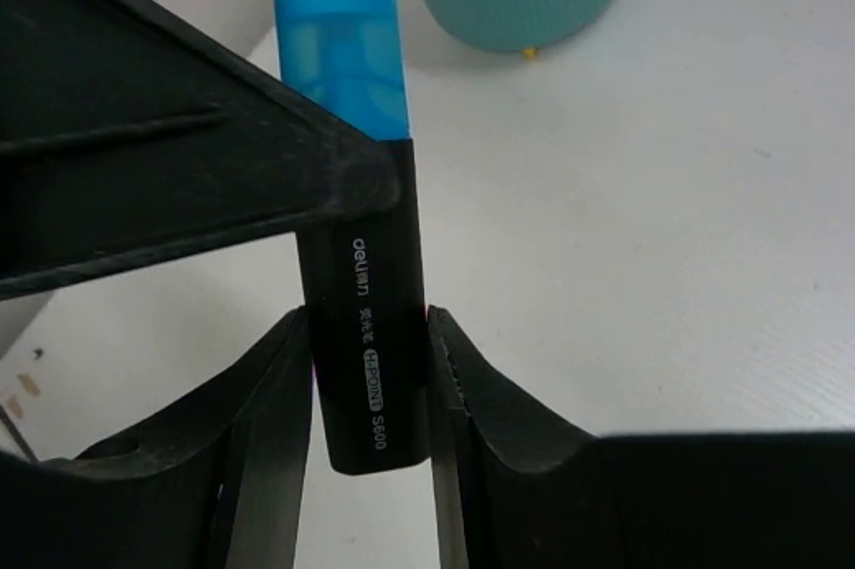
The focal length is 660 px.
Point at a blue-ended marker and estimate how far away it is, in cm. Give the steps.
Location: (337, 32)
Edge pixels: (298, 235), (418, 223)
Span in pixels = √((418 - 298)² + (235 - 223)²) = 121 px
True span ≈ 2.5 cm
Distance from the camera = focal length · true span / span in pixels = 660 · 2.5 / 121 = 13.6 cm
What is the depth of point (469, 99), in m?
0.457
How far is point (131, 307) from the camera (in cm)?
49.0
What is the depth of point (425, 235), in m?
0.423
